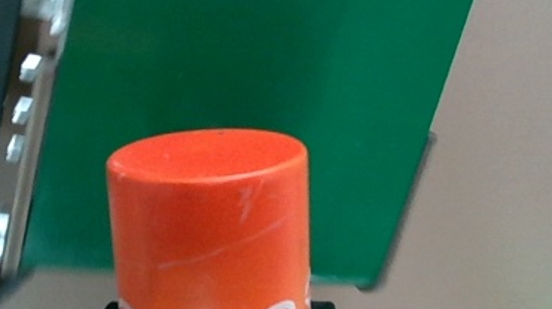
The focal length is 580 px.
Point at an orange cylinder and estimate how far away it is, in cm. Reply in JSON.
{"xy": [209, 204], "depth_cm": 11.1}
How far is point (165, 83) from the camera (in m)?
0.200
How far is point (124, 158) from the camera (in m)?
0.126
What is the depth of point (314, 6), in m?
0.208
